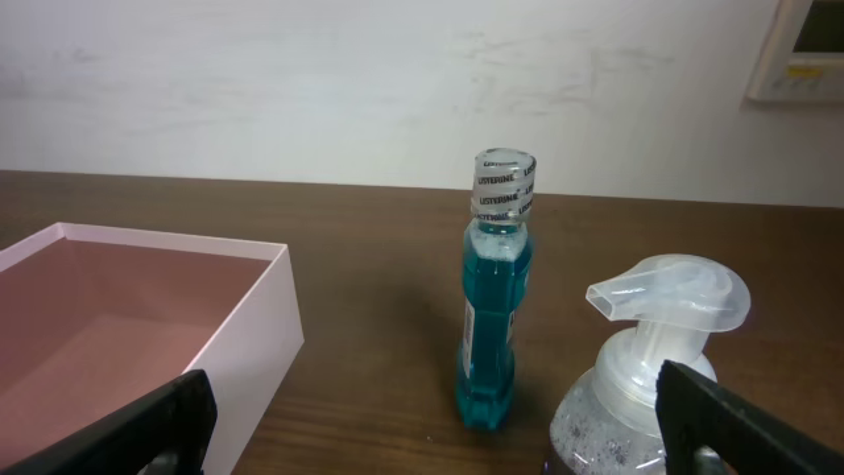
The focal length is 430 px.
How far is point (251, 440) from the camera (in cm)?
27.3
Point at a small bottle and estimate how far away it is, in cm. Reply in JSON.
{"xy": [678, 292], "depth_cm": 13.8}
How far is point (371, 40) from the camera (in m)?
0.532
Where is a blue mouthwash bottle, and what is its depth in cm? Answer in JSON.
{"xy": [496, 239], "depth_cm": 21.6}
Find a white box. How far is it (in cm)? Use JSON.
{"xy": [136, 308], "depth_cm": 36.4}
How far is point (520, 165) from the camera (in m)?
0.203
